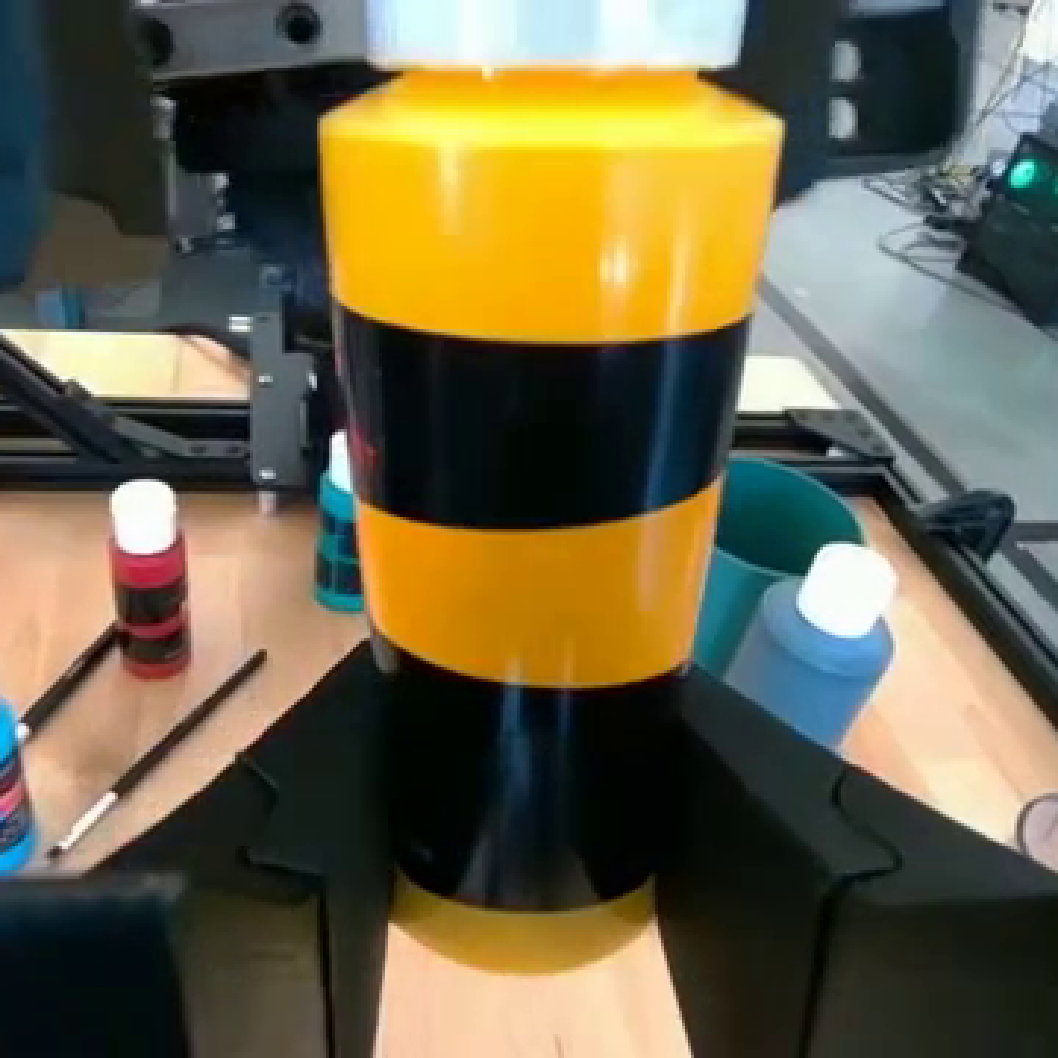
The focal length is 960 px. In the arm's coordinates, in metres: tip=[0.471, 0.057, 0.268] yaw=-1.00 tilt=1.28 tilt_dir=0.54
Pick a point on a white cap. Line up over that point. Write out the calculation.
White cap: pixel (850, 583)
Going straight down, the gripper lands at: (523, 682)
Gap right in the image ≈ 0.148 m
Gap up in the image ≈ 0.175 m
Image right, in the arm's axes = (cos(yaw), sin(yaw)) = (cos(-1.00), sin(-1.00)) = (0.540, -0.841)
Image up, in the arm's axes = (-sin(yaw), cos(yaw)) = (0.841, 0.540)
Move = gap right × image right + gap up × image up = 0.148 × (0.540, -0.841) + 0.175 × (0.841, 0.540) = (0.227, -0.030) m
New position = tip + move = (0.471, 0.057) + (0.227, -0.030) = (0.698, 0.027) m
Distance to move = √(0.227² + (-0.030)²) = 0.229 m
Lined up before moving (within 0.02 m)? 0.229 ≥ 0.02, so no
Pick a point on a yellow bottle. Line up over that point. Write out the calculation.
Yellow bottle: pixel (548, 174)
Going straight down, the gripper lands at: (523, 682)
Gap right in the image ≈ -0.009 m, after correcting for the viewing angle (in raw pixels, the point is right of the landing spot)
Gap up in the image ≈ -0.013 m, after correcting for the viewing angle (in raw pixels, the point is above the landing spot)
Image right, in the arm's axes = (cos(yaw), sin(yaw)) = (cos(-1.00), sin(-1.00)) = (0.540, -0.841)
Image up, in the arm's axes = (-sin(yaw), cos(yaw)) = (0.841, 0.540)
Move = gap right × image right + gap up × image up = -0.009 × (0.540, -0.841) + (-0.013) × (0.841, 0.540) = (-0.016, 0.001) m
New position = tip + move = (0.471, 0.057) + (-0.016, 0.001) = (0.455, 0.058) m
Distance to move = √((-0.016)² + 0.001²) = 0.016 m
Lined up before moving (within 0.02 m)? 0.016 < 0.02, so yes
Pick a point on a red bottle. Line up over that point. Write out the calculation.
Red bottle: pixel (145, 509)
Going straight down, the gripper lands at: (523, 682)
Gap right in the image ≈ -0.118 m
Gap up in the image ≈ 0.254 m
Image right, in the arm's axes = (cos(yaw), sin(yaw)) = (cos(-1.00), sin(-1.00)) = (0.540, -0.841)
Image up, in the arm's axes = (-sin(yaw), cos(yaw)) = (0.841, 0.540)
Move = gap right × image right + gap up × image up = -0.118 × (0.540, -0.841) + 0.254 × (0.841, 0.540) = (0.150, 0.236) m
New position = tip + move = (0.471, 0.057) + (0.150, 0.236) = (0.621, 0.293) m
Distance to move = √(0.150² + 0.236²) = 0.280 m
Lined up before moving (within 0.02 m)? 0.280 ≥ 0.02, so no
